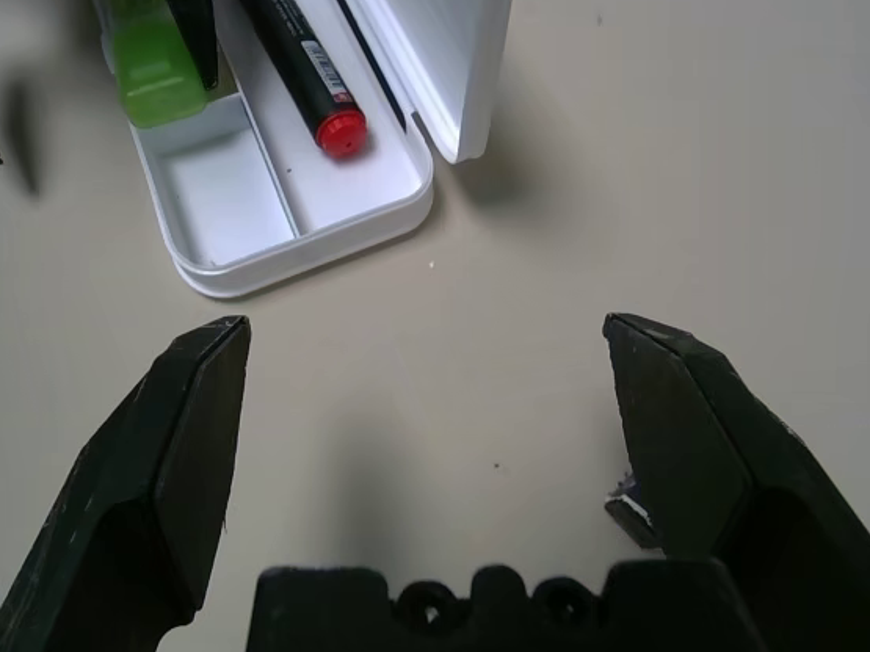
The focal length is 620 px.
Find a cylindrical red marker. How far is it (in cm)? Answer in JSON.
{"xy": [325, 102], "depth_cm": 20.1}
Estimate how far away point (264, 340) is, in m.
0.188
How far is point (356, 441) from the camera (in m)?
0.175
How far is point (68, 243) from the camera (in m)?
0.201
